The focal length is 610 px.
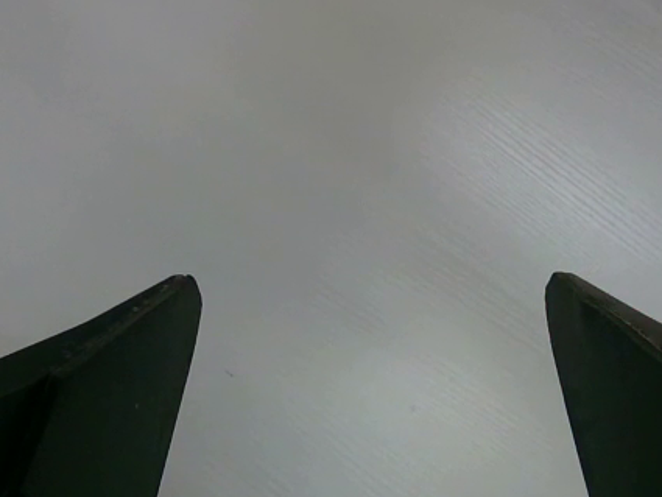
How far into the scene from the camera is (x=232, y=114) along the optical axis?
15.66 inches

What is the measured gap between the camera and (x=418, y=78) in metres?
0.400

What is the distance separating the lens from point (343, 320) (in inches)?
15.41

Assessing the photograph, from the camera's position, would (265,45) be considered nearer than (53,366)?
No

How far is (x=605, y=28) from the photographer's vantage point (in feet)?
1.324

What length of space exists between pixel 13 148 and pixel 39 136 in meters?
0.018

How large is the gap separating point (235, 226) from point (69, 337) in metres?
0.290

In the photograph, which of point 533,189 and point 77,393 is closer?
point 77,393

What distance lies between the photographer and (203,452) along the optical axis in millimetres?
386

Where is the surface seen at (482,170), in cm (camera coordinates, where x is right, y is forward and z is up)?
(10.1, 39.7, 5.2)

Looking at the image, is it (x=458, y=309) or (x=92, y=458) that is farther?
(x=458, y=309)

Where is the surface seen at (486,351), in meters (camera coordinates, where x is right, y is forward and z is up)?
(0.101, 0.391, -0.066)

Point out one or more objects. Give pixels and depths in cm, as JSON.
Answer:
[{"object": "table", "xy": [366, 290], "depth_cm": 39.2}]

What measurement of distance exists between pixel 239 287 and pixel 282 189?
0.068 m

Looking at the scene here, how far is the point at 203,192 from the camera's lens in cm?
39.5

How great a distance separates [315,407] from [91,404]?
0.301 meters

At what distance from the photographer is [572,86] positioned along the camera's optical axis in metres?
0.401

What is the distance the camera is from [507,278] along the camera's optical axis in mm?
394
